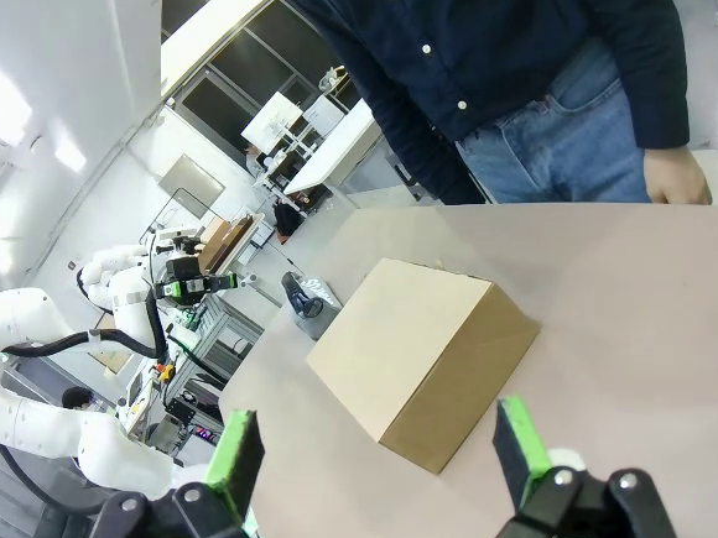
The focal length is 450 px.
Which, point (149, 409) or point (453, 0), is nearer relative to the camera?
point (453, 0)

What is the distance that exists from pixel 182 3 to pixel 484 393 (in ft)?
21.564

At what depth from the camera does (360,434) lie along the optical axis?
1.778 feet

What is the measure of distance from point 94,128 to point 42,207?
101.5 centimetres

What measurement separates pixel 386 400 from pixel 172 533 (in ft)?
1.092

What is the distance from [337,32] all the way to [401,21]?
0.459 feet

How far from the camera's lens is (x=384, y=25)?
0.522 meters

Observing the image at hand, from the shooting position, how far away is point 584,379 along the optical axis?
34.9 cm

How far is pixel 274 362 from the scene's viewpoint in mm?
901

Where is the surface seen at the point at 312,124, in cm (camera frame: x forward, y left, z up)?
(460.5, 49.4, 155.3)

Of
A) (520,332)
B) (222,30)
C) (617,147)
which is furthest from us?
(222,30)

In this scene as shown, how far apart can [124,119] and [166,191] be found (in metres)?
1.252

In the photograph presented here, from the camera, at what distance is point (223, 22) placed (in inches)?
215.93

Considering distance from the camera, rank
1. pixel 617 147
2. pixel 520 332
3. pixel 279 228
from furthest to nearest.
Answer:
pixel 279 228, pixel 617 147, pixel 520 332

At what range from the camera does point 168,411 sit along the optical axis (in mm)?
2138

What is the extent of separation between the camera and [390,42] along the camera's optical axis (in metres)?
0.540

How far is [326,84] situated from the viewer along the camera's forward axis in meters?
6.039

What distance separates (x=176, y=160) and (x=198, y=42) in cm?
170.0

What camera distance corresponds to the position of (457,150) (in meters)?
0.743

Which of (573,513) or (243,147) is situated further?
(243,147)

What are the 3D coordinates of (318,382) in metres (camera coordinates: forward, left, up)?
(0.710, 0.066, -0.185)

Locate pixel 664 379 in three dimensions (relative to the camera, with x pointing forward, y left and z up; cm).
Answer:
(28.7, -24.0, -8.4)

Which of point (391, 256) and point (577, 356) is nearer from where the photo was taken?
point (577, 356)
